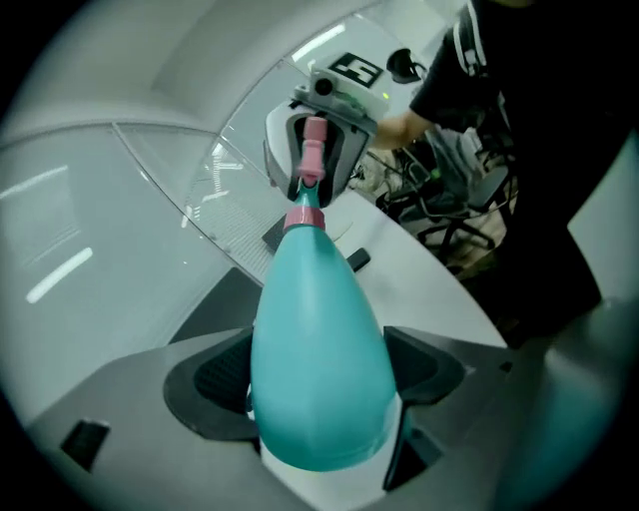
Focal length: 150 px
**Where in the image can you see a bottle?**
(320, 339)

